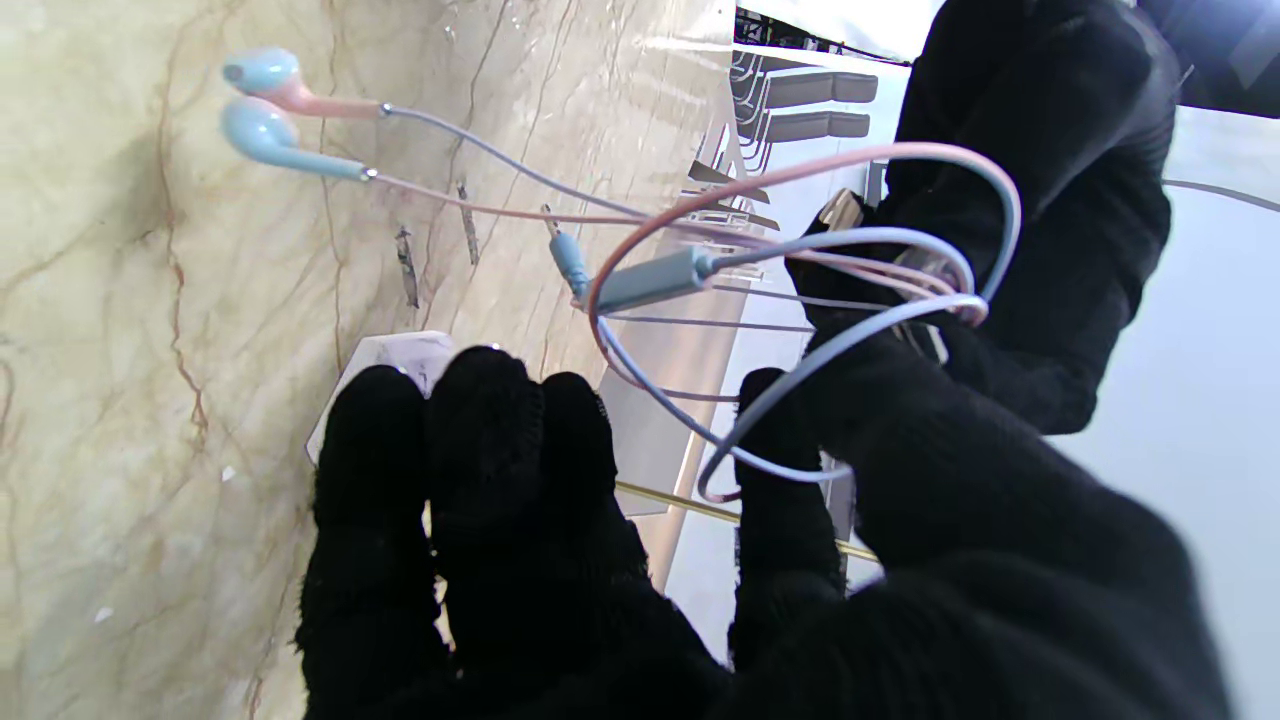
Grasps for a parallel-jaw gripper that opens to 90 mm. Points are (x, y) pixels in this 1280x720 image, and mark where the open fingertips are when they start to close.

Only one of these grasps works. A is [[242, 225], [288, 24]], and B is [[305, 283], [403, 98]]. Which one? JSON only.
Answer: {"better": "A", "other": "misses"}

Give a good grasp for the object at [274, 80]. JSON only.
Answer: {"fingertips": [[301, 204], [308, 53]]}

